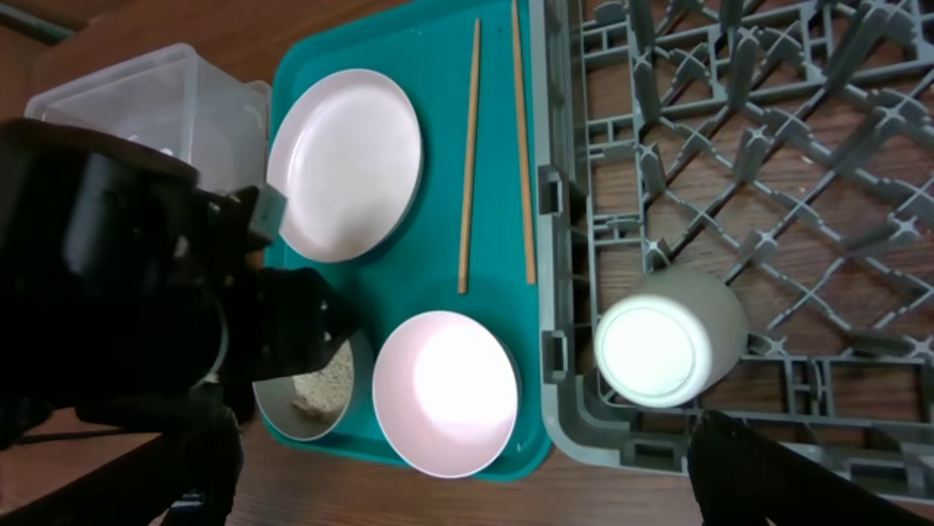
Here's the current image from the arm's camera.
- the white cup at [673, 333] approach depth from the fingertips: 11.7 centimeters.
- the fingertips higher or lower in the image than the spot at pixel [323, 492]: Higher.
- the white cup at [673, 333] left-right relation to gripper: Right.
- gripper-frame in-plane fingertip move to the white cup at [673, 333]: 9.9 centimeters right, 5.3 centimeters down.
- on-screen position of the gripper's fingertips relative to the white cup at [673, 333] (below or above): Below.
